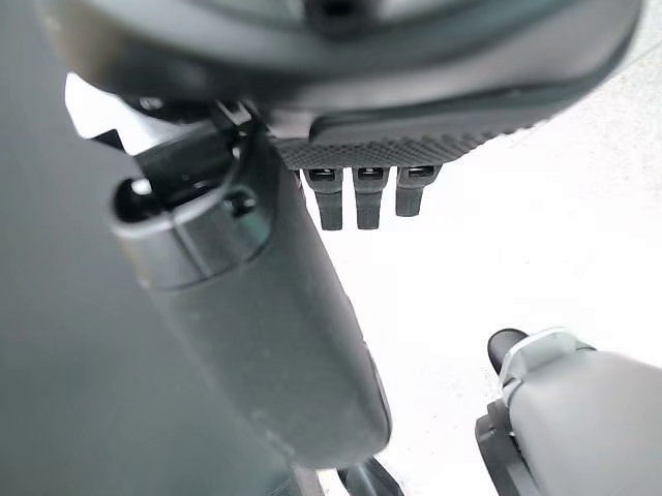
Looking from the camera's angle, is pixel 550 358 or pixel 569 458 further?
pixel 550 358

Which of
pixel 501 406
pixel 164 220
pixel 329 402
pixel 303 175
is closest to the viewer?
pixel 164 220

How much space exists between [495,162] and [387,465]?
514 millimetres

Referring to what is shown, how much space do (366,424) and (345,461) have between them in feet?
0.039

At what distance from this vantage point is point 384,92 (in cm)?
5.0

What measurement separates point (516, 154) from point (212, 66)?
55.1cm

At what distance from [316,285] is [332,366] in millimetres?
18

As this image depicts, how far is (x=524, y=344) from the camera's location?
0.221m

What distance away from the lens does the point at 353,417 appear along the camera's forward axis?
71mm

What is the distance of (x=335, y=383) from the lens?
6.6 centimetres

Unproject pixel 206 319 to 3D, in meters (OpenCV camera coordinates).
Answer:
(-0.021, 0.011, 0.054)

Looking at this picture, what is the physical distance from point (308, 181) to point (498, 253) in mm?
439

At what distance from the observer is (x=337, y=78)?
1.85 inches

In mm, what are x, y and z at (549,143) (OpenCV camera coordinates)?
(331, -172, 462)

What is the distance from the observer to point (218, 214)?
0.048 m

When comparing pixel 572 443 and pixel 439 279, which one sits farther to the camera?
pixel 439 279

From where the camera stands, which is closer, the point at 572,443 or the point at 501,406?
the point at 572,443

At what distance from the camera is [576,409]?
158 millimetres

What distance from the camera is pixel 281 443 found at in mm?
70

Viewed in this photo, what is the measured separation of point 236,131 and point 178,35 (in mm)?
15

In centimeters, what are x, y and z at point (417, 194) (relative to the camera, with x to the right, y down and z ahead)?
(4.3, -3.1, 15.1)

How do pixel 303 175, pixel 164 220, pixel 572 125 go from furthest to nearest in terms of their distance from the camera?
pixel 572 125 → pixel 303 175 → pixel 164 220

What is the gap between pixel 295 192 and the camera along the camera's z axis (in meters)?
0.062
